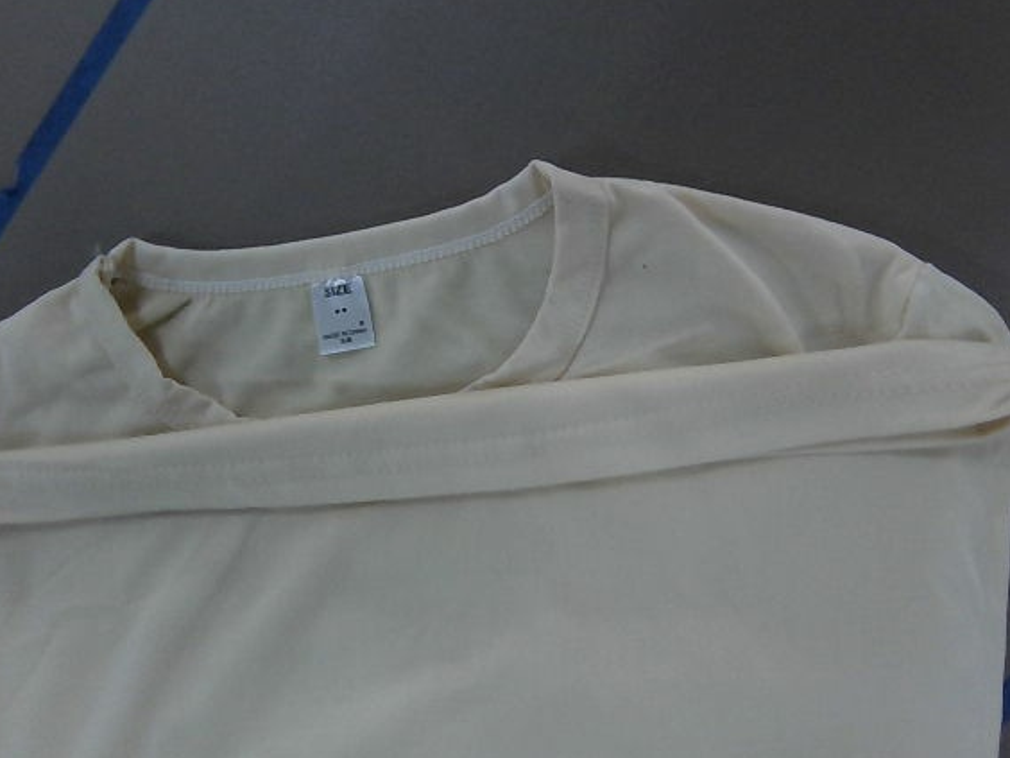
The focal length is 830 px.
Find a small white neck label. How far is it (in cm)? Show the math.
Position in the image: (342, 321)
Edges: (334, 277), (348, 350)
Size in pixels = √((348 − 334)² + (350 − 277)²) = 74 px
Real size ≈ 2.7 cm
Distance from the camera = focal length × real size ÷ size in pixels = 830 × 2.7 ÷ 74 = 30.3 cm
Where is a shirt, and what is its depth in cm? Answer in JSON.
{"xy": [566, 473], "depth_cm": 29.2}
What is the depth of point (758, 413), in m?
0.280
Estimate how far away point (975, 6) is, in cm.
27.3
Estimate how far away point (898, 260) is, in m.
0.274
